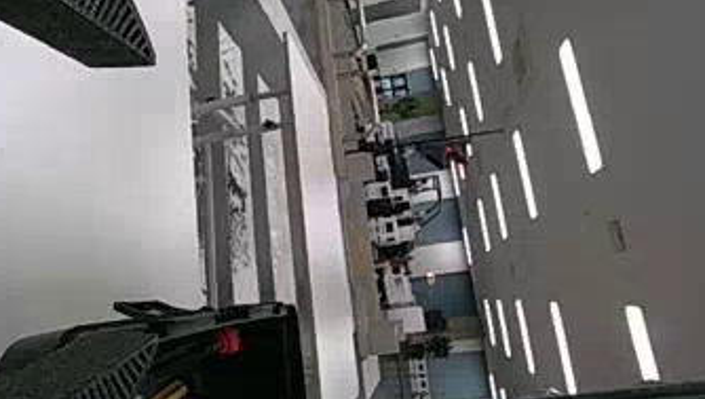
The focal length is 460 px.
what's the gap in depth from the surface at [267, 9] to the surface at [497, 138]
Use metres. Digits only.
3.44
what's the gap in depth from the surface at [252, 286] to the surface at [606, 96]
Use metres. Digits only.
1.01
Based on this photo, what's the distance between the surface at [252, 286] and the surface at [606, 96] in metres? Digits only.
3.16
